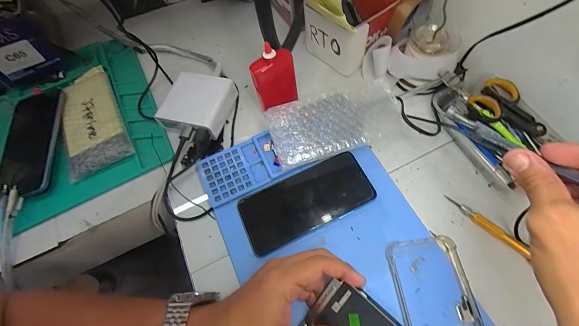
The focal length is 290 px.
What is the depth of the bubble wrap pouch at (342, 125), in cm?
38.6
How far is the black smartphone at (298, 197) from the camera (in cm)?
36.8
